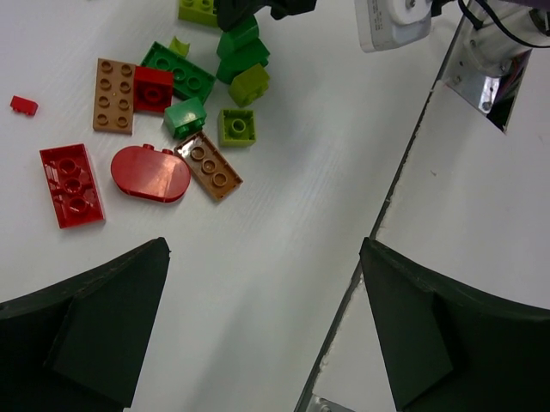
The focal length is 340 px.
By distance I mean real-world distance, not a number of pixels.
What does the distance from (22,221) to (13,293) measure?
0.06m

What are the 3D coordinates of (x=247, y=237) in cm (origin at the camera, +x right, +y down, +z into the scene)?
(-3.0, 3.0, 33.2)

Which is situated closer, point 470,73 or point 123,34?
point 123,34

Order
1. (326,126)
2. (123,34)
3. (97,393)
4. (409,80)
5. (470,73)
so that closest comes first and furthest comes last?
(97,393) → (123,34) → (326,126) → (409,80) → (470,73)

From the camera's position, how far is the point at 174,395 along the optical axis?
0.29m

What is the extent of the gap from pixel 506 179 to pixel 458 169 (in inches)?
3.48

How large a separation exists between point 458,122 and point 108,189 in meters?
0.42

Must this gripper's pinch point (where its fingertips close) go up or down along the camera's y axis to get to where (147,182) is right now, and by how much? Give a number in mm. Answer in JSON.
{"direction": "up", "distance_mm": 38}

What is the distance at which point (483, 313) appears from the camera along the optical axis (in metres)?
0.07

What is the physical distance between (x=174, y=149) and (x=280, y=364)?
0.23 m

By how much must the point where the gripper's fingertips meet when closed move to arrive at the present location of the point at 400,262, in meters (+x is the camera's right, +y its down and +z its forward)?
(0.047, 0.000, -0.037)

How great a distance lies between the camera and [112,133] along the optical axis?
298mm

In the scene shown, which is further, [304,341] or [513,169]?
[513,169]

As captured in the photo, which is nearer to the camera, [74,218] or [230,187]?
[74,218]

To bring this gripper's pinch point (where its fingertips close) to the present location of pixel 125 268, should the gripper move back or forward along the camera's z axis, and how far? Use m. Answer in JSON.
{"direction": "back", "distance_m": 0.039}

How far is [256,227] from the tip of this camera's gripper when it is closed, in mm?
187

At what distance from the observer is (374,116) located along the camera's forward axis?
400 mm

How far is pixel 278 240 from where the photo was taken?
342 millimetres

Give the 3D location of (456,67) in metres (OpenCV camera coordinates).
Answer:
(0.240, -0.187, 0.449)

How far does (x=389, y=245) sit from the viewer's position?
0.38 m

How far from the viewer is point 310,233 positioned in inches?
14.01

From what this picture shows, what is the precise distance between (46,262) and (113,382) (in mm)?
219

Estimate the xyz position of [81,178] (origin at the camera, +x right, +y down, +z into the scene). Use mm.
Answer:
(-160, -22, 272)

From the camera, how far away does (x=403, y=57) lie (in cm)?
42.5

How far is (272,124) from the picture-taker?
353 millimetres

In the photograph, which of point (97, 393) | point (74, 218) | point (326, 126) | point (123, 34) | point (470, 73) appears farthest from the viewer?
point (470, 73)

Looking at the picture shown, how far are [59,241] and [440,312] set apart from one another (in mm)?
295
